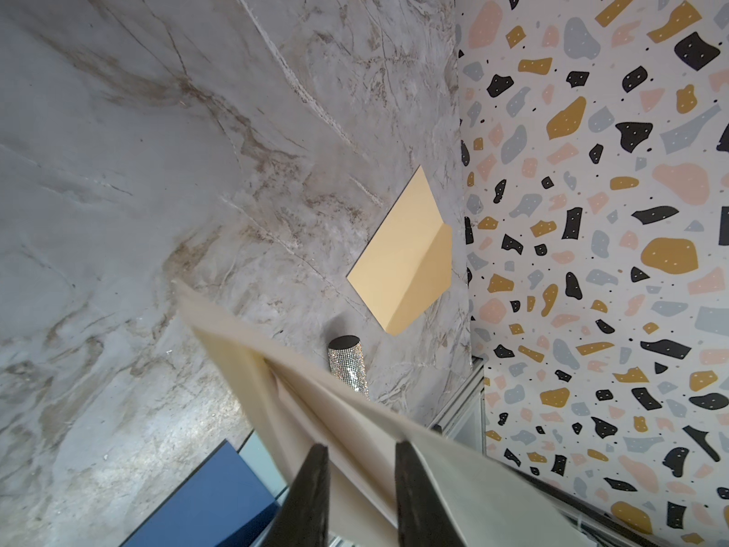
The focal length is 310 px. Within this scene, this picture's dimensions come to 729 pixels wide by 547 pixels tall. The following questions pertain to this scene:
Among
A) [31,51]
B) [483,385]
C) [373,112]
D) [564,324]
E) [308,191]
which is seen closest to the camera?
[31,51]

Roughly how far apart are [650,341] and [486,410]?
371 millimetres

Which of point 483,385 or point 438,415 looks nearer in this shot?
point 438,415

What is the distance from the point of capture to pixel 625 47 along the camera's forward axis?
1.443 ft

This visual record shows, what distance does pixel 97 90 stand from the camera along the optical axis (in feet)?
0.68

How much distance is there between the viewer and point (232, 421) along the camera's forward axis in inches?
11.29

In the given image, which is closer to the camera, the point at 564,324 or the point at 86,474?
the point at 86,474

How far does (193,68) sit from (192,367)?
0.747 ft

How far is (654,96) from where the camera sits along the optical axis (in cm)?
43.4

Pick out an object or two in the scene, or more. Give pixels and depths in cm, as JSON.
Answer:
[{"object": "yellow-tan envelope", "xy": [400, 255], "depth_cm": 45.4}]

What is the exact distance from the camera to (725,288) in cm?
44.1

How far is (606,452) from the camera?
604 millimetres

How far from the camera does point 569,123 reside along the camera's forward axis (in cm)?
50.1

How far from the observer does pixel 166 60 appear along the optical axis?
0.23m

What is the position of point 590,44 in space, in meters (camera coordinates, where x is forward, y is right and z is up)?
(0.461, 0.330, 0.313)

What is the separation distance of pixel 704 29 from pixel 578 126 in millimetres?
146

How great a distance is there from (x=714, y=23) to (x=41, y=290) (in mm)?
724

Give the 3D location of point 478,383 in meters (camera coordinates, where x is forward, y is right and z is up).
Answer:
(0.697, 0.260, -0.237)
